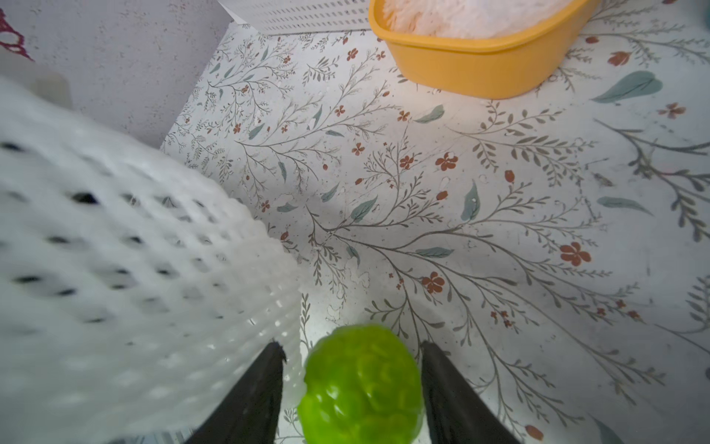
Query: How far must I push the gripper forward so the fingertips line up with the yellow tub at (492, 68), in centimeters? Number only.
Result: 13.9
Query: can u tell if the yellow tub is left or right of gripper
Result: right
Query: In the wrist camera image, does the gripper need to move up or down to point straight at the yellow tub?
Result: up
